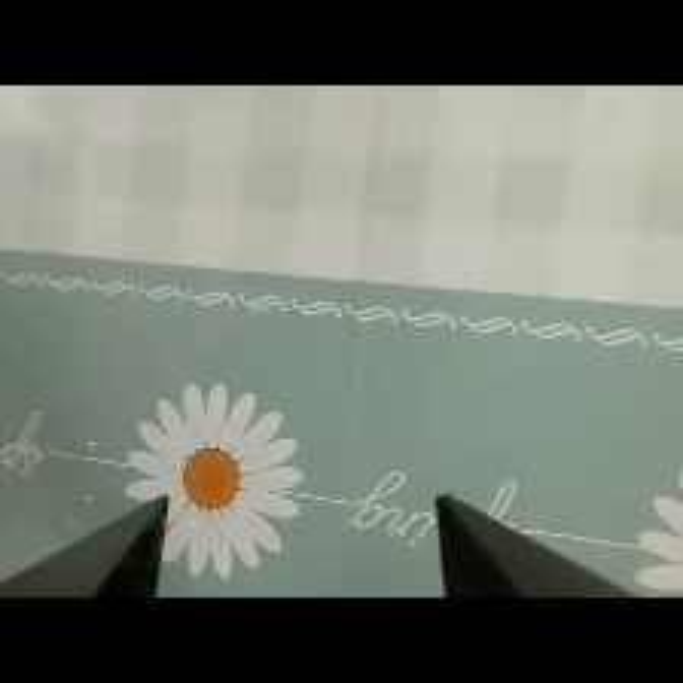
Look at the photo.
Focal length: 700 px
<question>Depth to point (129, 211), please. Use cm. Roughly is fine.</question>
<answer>48 cm</answer>
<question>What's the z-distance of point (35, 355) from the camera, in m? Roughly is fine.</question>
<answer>0.49 m</answer>
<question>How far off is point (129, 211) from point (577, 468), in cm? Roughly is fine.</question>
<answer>33 cm</answer>
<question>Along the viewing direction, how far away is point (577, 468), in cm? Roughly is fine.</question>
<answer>40 cm</answer>
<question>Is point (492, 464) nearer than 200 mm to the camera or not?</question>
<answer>no</answer>
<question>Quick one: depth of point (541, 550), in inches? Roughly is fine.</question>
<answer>6 in</answer>
